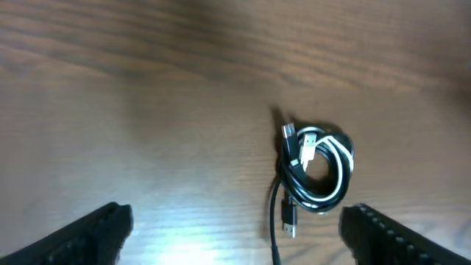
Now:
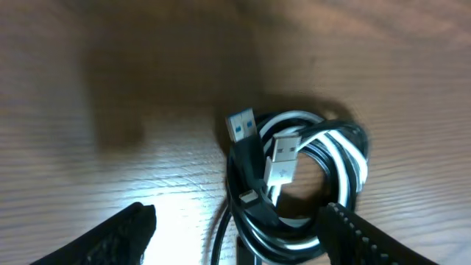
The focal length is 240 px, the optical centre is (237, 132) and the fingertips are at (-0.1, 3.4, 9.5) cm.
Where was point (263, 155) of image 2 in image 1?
[296, 146]
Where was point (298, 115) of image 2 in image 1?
[313, 129]
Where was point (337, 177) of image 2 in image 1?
[336, 164]
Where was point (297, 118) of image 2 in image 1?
[313, 130]
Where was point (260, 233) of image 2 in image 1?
[299, 185]
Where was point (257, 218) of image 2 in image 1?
[297, 177]
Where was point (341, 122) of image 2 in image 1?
[335, 132]
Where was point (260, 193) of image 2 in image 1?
[299, 161]
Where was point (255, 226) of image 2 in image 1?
[296, 180]
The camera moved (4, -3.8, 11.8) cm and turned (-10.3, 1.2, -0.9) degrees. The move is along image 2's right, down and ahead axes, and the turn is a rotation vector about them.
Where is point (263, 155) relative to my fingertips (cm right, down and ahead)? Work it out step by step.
Match in image 1: (296, 146)
Lens distortion: small
Corrected for the turn = (296, 146) rotated by (10.3, -1.2, 0.9) degrees = (291, 104)
Shift in y = 104 - 155 = -51 px
Pixels from centre = 104 - 132 = -28 px
Depth = (focal length · move down - pixels from centre · move ahead) / shift = (240 · (-3.8) - (-28) · 11.8) / (-51) = (-912 - (-330.4)) / (-51) = -581.6 / (-51) = 11.4 cm
Right of the camera = (x - centre x) · depth / focal length = (263 - 237) · 11.4 / 240 = 1.2 cm
Down from the camera = (y - centre y) · depth / focal length = (155 - 132) · 11.4 / 240 = 1.1 cm
From the fingertips = (right, down, depth) - fingertips = (1.2, 1.1, 11.4) - (-0.1, 3.4, 9.5) = (1.3, -2.3, 1.9) cm
Between the fingers? no
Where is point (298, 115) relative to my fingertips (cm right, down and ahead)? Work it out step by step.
Match in image 1: (313, 129)
Lens distortion: small
Corrected for the turn = (313, 129) rotated by (10.3, -1.2, 0.9) degrees = (309, 87)
Shift in y = 87 - 115 = -28 px
Pixels from centre = 87 - 132 = -45 px
Depth = (focal length · move down - pixels from centre · move ahead) / shift = (240 · (-3.8) - (-45) · 11.8) / (-28) = (-912 - (-531)) / (-28) = -381 / (-28) = 13.6 cm
Right of the camera = (x - centre x) · depth / focal length = (298 - 237) · 13.6 / 240 = 3.5 cm
Down from the camera = (y - centre y) · depth / focal length = (115 - 132) · 13.6 / 240 = -1.0 cm
From the fingertips = (right, down, depth) - fingertips = (3.5, -1.0, 13.6) - (-0.1, 3.4, 9.5) = (3.6, -4.4, 4.1) cm
Between the fingers? no
